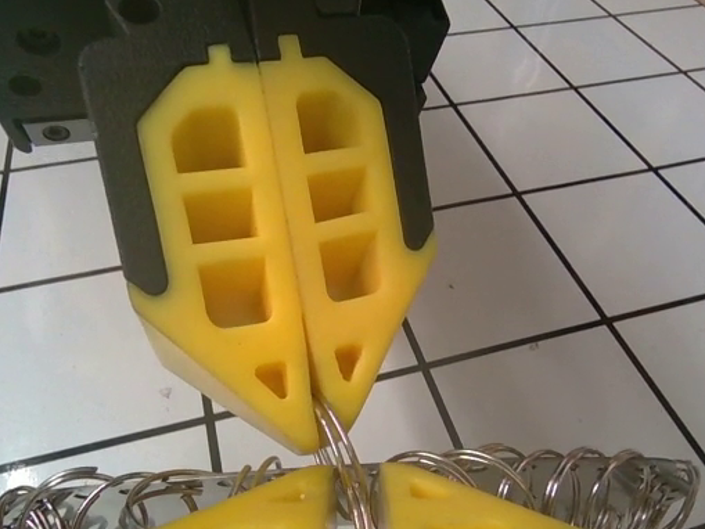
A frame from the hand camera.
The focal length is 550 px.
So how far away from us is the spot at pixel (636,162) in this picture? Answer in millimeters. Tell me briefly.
The distance between the lens and the spot at pixel (636,162) is 366 millimeters.
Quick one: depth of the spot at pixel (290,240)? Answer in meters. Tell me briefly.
The distance between the lens and the spot at pixel (290,240) is 0.088 meters.
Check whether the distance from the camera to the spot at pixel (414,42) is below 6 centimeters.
No
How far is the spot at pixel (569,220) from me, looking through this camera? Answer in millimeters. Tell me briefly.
From where the picture was taken, the spot at pixel (569,220) is about 326 millimeters away.
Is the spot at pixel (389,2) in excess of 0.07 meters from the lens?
Yes
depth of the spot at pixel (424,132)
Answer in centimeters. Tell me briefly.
Measured from the camera, the spot at pixel (424,132) is 38.1 centimeters away.
